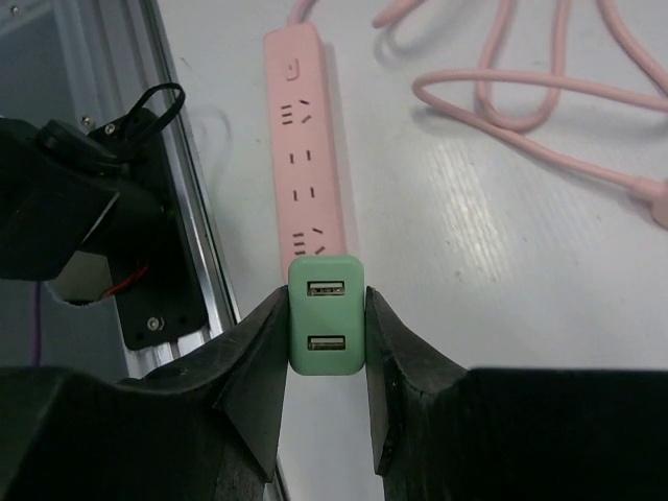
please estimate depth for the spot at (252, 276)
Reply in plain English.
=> From the look of it, the spot at (252, 276) is 31.9 centimetres from the camera.
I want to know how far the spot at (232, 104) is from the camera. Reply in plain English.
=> The spot at (232, 104) appears at a camera distance of 34.7 centimetres.
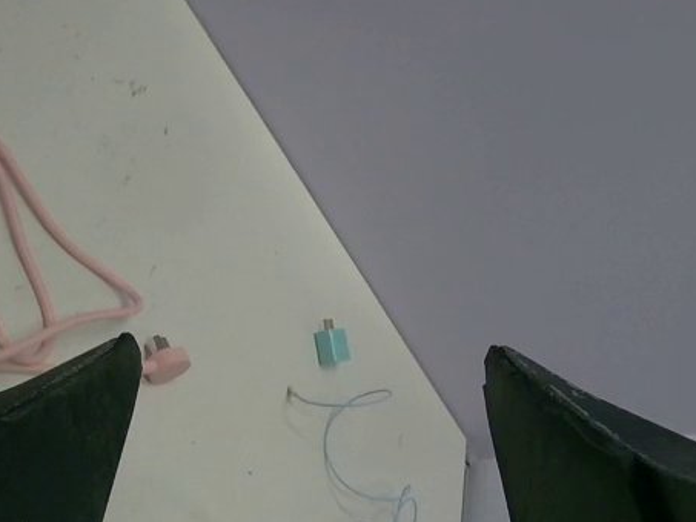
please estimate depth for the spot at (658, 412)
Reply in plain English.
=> From the look of it, the spot at (658, 412) is 97.4 centimetres from the camera.
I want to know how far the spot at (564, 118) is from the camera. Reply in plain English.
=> The spot at (564, 118) appears at a camera distance of 70.0 centimetres.
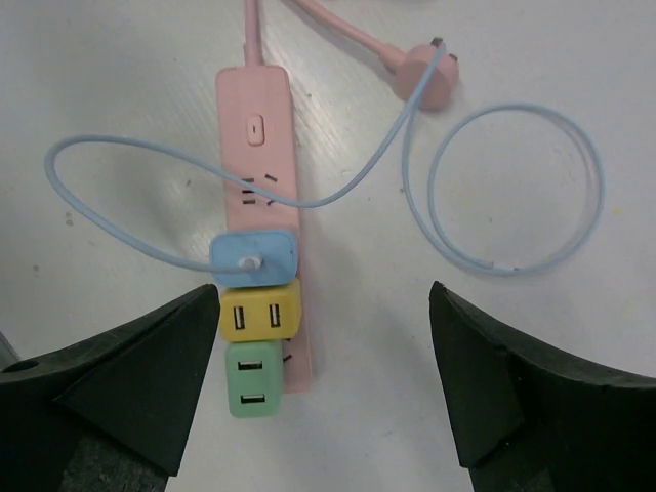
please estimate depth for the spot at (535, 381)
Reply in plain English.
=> From the look of it, the spot at (535, 381) is 6.9 centimetres from the camera.
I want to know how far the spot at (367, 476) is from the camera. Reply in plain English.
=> The spot at (367, 476) appears at a camera distance of 28.7 centimetres.
